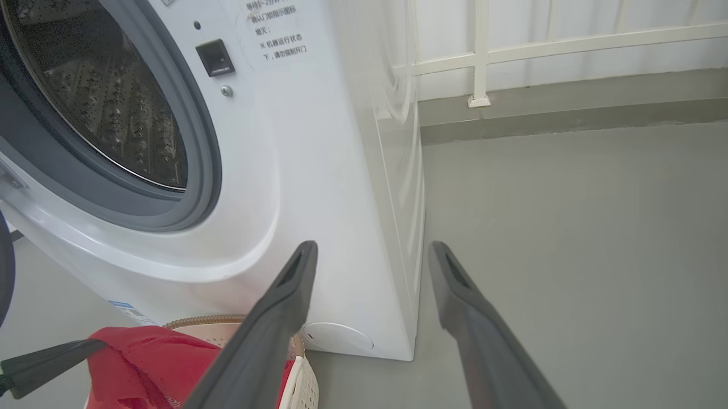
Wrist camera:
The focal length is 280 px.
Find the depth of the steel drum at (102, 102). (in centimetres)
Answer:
approx. 43.9 centimetres
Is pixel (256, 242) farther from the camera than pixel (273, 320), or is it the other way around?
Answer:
pixel (256, 242)
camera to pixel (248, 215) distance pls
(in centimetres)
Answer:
approx. 28.2 centimetres
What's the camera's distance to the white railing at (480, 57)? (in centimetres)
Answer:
approx. 76.0 centimetres
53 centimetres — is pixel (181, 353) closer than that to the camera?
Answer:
yes
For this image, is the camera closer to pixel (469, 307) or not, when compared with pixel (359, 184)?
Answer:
yes
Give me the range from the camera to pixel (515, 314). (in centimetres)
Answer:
approx. 42.8 centimetres
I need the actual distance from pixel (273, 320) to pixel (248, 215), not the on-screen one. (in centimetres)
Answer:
approx. 23.5 centimetres
